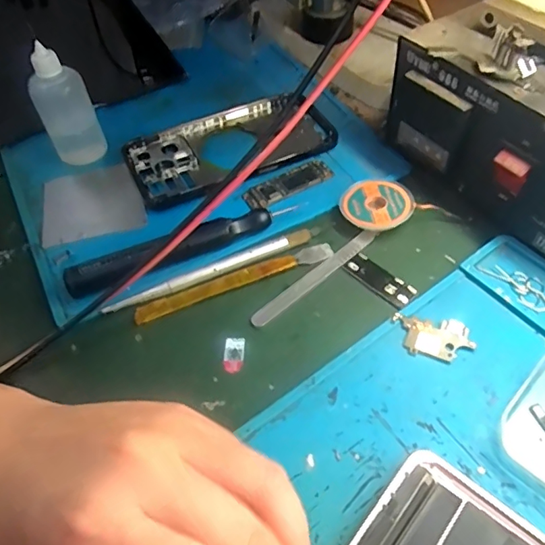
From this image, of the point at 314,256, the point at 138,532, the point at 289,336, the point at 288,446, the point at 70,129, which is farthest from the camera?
the point at 70,129

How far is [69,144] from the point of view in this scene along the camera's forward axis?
1.181 ft

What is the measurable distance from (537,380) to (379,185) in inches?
5.85

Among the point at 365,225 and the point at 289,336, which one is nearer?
the point at 289,336

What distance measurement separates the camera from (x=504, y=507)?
21.1cm

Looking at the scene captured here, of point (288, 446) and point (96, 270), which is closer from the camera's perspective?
point (288, 446)

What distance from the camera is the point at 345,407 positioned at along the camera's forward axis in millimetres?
243

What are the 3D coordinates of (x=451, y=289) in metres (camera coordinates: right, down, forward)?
(0.101, 0.009, 0.280)

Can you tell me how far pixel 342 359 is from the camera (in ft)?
0.85

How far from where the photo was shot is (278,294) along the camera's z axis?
28.6 cm

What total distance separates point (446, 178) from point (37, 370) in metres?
0.26

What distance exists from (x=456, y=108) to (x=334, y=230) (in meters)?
0.10

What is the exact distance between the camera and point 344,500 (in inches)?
8.58

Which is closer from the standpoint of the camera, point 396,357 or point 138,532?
point 138,532

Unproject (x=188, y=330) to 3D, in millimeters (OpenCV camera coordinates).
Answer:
(-46, 32, 278)

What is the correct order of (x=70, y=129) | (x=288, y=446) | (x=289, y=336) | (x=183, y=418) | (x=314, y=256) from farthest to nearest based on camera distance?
(x=70, y=129) → (x=314, y=256) → (x=289, y=336) → (x=288, y=446) → (x=183, y=418)

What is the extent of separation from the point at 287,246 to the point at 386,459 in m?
0.13

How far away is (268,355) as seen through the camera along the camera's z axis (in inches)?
10.48

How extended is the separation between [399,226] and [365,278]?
44mm

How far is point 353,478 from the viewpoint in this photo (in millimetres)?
223

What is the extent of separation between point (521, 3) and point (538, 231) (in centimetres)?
12.4

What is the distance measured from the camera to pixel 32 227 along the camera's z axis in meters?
0.32

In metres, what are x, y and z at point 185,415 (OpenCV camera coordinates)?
(-0.034, 0.056, 0.198)
